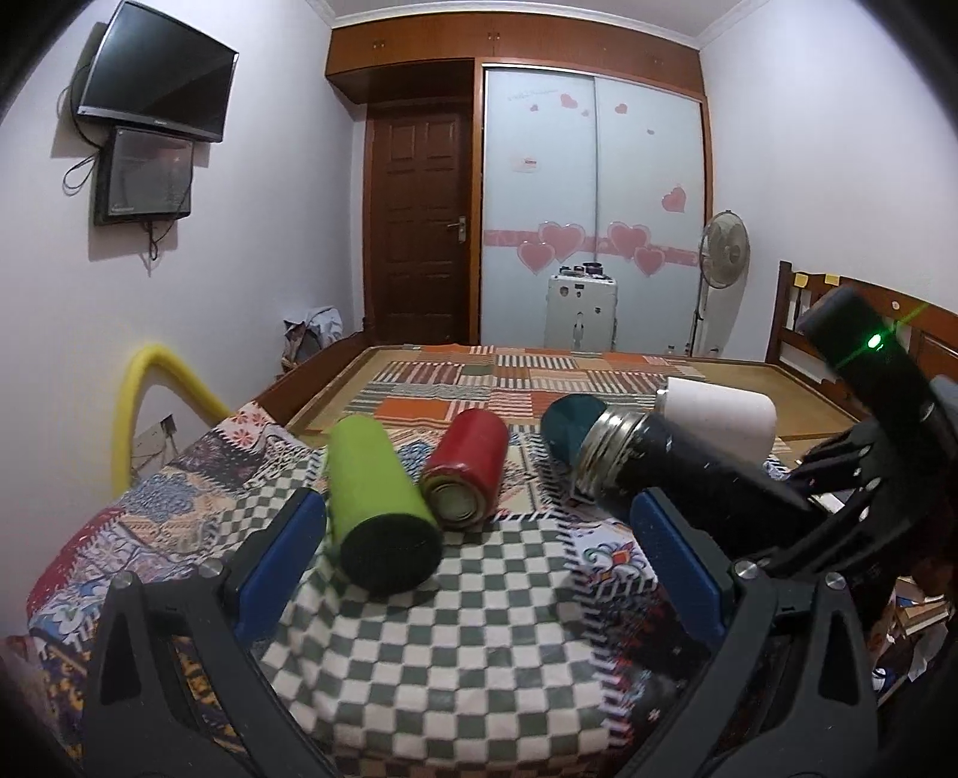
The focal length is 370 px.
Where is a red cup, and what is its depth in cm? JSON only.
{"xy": [467, 472], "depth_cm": 25.3}
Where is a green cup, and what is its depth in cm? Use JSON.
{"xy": [372, 485], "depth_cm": 22.3}
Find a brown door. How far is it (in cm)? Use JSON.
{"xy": [419, 221], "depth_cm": 263.3}
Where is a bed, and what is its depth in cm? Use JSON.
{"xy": [539, 383], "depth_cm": 111.0}
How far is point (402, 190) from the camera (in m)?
2.55
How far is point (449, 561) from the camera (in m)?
0.24
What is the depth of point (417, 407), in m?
0.94
